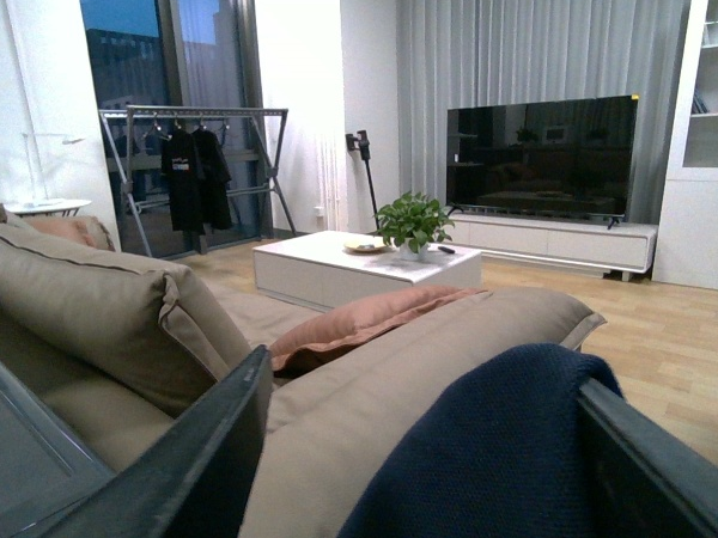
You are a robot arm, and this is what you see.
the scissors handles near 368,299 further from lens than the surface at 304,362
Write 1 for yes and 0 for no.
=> Not in frame
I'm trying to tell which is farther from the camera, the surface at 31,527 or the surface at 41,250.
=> The surface at 41,250
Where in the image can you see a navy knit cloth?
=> 499,459
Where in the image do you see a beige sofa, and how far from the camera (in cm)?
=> 365,399, 60 centimetres
